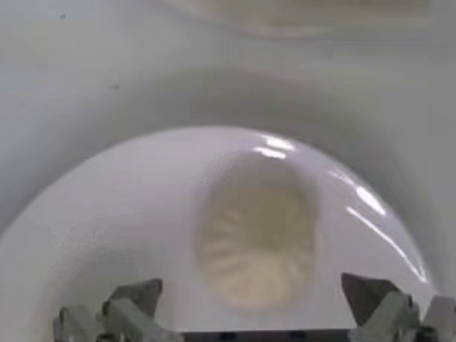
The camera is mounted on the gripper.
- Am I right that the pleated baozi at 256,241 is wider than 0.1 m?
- nope
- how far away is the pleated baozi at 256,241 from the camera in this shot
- roughly 29.7 cm
